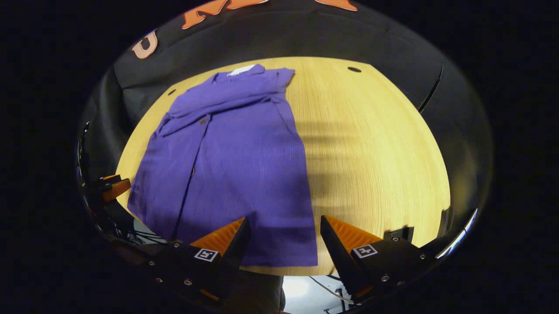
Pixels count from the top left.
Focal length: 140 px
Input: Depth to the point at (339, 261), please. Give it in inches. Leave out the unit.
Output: 2.8
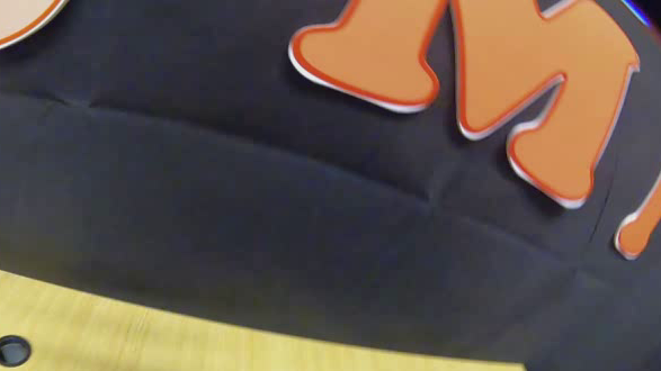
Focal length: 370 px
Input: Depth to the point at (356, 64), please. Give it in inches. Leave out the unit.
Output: 11.6
